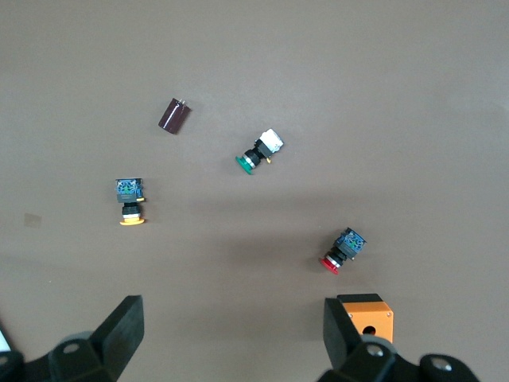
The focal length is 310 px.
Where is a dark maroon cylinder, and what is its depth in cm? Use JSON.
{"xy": [176, 114], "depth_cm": 49.5}
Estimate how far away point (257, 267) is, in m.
0.555
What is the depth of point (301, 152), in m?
0.524
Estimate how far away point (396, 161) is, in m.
0.525
